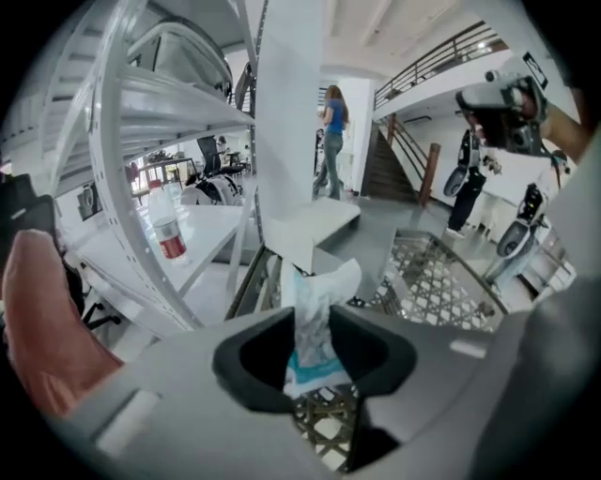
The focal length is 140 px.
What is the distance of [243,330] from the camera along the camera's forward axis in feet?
0.220

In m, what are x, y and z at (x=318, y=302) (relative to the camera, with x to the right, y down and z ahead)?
(0.012, 0.046, 0.099)

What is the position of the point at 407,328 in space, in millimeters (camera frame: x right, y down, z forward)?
(57, 49, 60)

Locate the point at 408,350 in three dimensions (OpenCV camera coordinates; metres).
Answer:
(0.049, 0.050, 0.046)

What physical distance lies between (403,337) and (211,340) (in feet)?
0.317

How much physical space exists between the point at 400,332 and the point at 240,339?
83 millimetres

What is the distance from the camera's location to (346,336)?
8.1 centimetres

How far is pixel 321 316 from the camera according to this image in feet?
0.323

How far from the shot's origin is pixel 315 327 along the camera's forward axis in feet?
0.322

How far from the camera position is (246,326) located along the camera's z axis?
0.071 meters

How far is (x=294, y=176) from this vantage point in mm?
463

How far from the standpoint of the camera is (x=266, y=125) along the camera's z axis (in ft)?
1.220

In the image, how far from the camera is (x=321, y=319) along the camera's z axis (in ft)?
0.323

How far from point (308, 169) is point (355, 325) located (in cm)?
47.7

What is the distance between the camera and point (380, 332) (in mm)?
61
